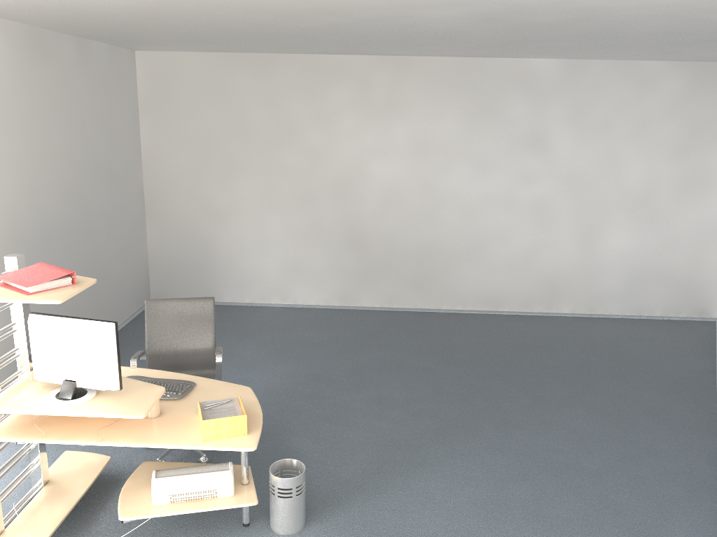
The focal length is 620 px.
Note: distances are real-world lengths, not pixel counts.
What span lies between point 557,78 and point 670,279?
9.09 ft

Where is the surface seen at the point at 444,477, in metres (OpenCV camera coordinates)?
(0.58, 1.41, 4.18)

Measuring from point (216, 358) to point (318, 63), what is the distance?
13.5ft

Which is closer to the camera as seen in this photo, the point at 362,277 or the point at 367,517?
the point at 367,517

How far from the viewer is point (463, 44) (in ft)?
18.5

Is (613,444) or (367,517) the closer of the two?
(367,517)

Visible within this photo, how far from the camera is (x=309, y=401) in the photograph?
17.1 ft

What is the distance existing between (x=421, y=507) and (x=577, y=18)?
3.26m

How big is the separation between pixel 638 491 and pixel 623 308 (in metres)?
3.89

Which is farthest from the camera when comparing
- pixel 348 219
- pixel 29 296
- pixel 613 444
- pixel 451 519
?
pixel 348 219

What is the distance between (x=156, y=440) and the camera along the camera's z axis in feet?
10.4

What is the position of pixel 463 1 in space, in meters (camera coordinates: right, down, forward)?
(0.58, -1.50, 3.47)

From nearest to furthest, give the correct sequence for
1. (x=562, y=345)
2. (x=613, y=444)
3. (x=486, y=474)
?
(x=486, y=474)
(x=613, y=444)
(x=562, y=345)

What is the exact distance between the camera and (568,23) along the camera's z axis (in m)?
4.22

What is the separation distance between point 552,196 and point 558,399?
2.80 metres

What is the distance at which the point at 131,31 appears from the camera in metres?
5.25

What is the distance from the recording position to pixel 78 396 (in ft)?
10.6

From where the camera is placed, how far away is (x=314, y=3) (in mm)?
3643

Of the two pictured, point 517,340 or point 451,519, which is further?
point 517,340

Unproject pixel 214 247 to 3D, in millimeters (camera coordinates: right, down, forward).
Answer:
(-1757, -261, 7584)

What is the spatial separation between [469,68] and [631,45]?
1939 mm

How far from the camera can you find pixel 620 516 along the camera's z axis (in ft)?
12.5

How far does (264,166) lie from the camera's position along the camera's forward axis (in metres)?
7.32
